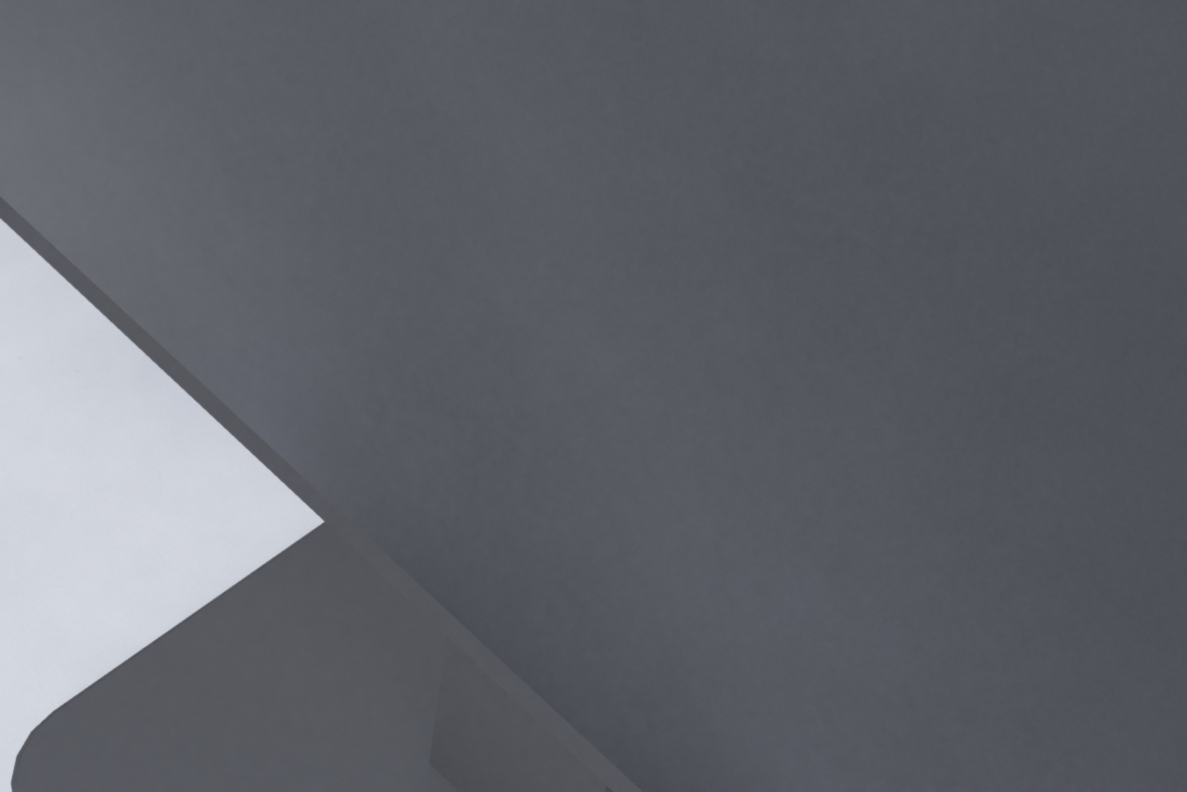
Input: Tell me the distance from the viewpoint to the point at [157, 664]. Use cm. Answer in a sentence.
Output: I'd say 47.1 cm.
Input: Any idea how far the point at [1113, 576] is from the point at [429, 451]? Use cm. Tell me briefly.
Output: approx 16.0 cm
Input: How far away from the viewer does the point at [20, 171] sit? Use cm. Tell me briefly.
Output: Roughly 42.5 cm from the viewpoint.
